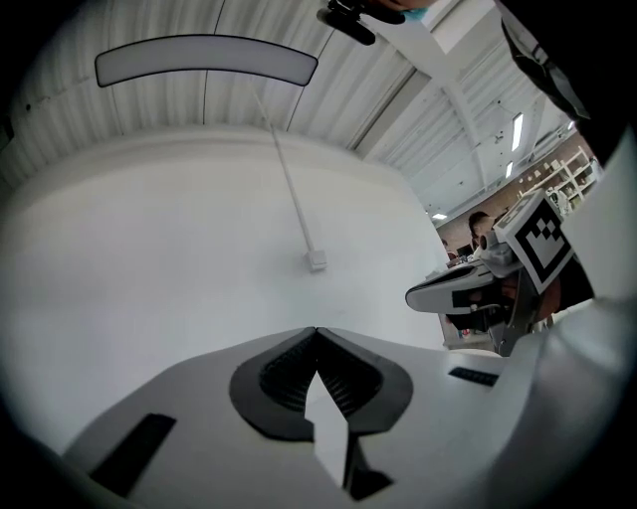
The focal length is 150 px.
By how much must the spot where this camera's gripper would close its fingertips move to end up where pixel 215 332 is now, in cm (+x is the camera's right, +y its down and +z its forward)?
(-36.0, 21.9, 31.9)

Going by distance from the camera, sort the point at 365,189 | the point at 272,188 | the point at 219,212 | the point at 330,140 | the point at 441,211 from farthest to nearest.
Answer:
the point at 441,211
the point at 330,140
the point at 365,189
the point at 272,188
the point at 219,212

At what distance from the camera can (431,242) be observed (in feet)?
5.05

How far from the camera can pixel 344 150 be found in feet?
4.68

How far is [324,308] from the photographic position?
64.3cm

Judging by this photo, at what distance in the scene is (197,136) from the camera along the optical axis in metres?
0.70

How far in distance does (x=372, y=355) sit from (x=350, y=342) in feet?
0.06

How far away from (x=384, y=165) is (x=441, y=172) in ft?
5.04

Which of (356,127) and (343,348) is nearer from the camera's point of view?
(343,348)

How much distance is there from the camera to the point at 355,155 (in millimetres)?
1492

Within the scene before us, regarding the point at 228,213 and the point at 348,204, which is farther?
the point at 348,204

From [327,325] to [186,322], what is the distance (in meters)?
0.55

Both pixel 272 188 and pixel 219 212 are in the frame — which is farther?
pixel 272 188

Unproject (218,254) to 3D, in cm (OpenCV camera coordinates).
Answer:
(-39.0, -0.1, 53.5)

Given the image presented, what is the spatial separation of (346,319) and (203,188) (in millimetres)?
943

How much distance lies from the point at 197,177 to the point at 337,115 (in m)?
1.32

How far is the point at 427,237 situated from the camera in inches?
59.96

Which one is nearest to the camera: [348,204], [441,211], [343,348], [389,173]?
[343,348]

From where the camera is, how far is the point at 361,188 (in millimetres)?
1204

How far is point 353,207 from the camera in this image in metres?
1.03

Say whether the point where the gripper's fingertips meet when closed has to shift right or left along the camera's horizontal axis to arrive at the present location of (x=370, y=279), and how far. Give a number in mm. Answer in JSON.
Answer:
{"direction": "right", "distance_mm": 301}

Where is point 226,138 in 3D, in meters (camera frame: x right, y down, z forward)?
(-0.625, -0.800, 0.793)

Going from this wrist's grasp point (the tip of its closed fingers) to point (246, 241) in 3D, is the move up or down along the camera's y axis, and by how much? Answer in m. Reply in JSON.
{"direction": "up", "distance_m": 0.110}

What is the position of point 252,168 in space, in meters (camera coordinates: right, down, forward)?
(-0.381, -0.506, 0.776)

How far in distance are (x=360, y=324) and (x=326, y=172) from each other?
1062 millimetres

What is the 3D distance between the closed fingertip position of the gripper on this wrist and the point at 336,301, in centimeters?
60.2

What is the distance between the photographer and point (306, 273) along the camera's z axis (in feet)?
2.19
